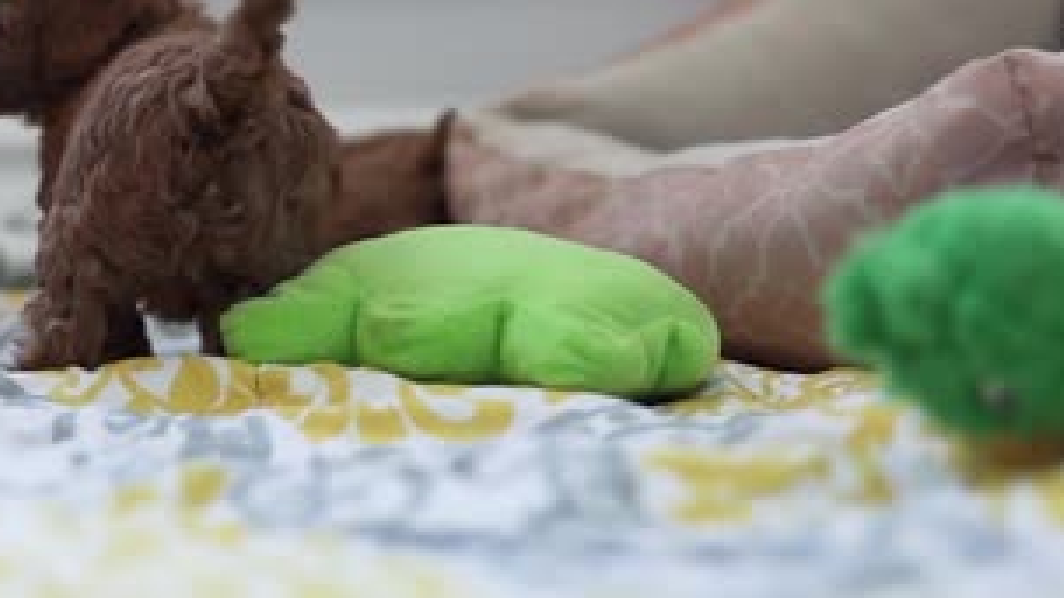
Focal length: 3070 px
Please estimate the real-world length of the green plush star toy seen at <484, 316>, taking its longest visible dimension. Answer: 16.2 cm
